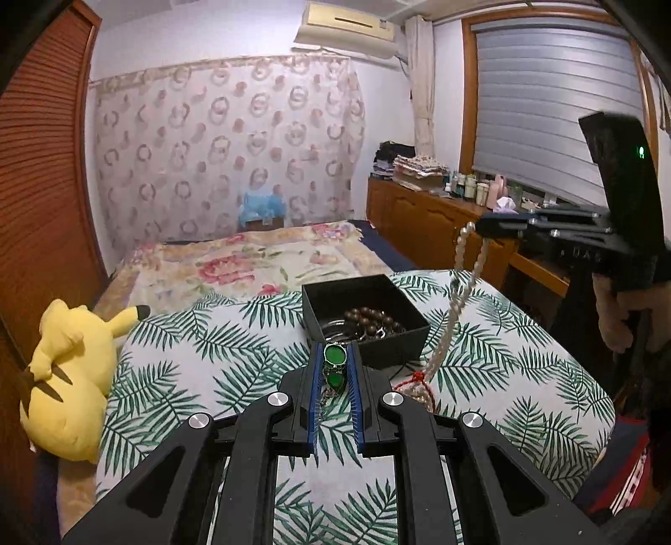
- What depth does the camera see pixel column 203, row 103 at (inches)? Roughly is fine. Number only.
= 55
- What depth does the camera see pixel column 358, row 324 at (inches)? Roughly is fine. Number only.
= 13
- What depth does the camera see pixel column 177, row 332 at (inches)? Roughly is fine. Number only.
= 13
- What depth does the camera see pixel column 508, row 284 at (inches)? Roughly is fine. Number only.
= 48
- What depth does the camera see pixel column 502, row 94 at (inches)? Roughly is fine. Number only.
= 46
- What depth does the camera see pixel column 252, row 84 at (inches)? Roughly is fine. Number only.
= 58
